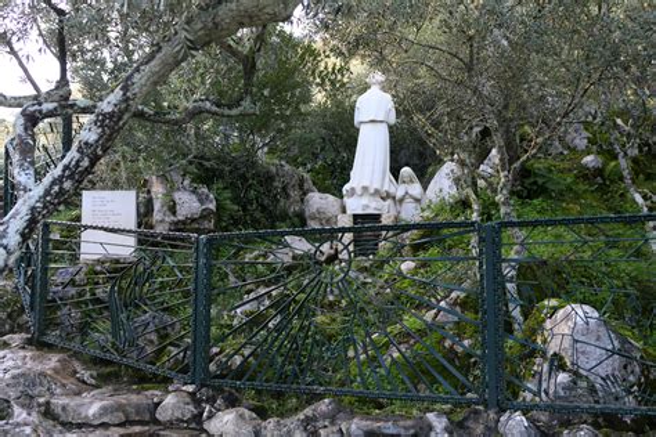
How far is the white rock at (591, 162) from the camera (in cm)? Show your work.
Edge pixels: (580, 161), (602, 161)
Physical span ~ 33.0 cm
Apparent span = 602 - 580 = 22 px
Focal length ~ 660 px
Distance from the camera = focal length * physical span / apparent span = 660 * 33.0 / 22 = 990.0 cm
